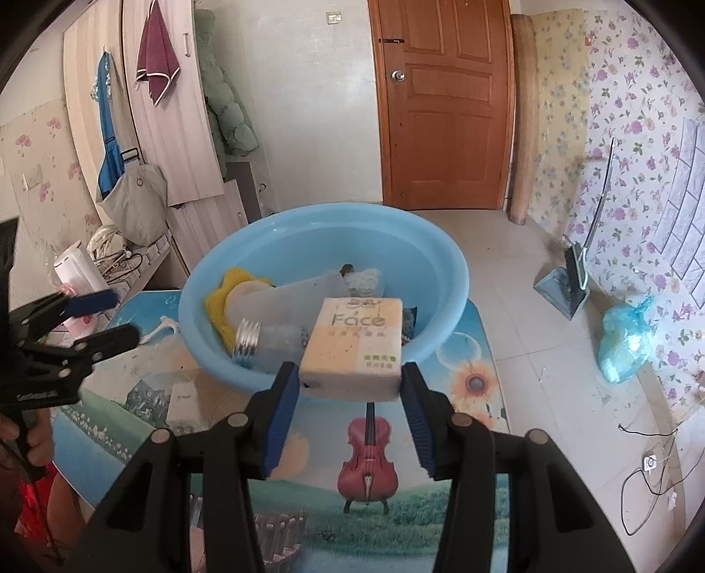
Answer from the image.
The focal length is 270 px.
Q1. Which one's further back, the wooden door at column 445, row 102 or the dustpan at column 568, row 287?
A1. the wooden door

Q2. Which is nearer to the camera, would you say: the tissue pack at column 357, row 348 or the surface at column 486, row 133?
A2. the tissue pack at column 357, row 348

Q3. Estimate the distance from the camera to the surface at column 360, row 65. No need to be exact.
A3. approximately 103 cm

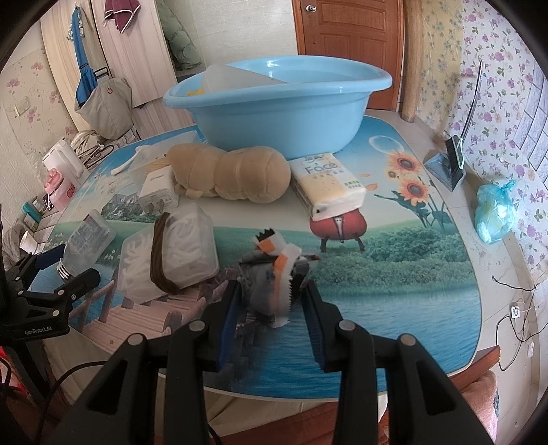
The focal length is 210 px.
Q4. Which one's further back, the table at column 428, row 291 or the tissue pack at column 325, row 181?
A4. the tissue pack

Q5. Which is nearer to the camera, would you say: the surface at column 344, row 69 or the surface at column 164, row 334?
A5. the surface at column 164, row 334

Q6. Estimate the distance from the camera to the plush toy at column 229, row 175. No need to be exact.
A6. approximately 15 cm

